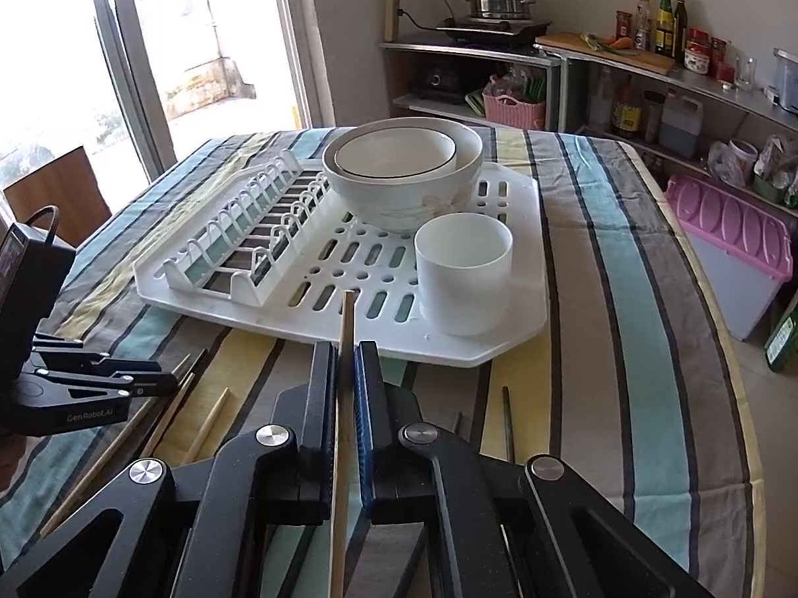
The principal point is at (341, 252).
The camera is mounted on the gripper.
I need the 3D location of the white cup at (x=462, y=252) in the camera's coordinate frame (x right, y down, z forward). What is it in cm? (9.0, 0.0, 28.9)
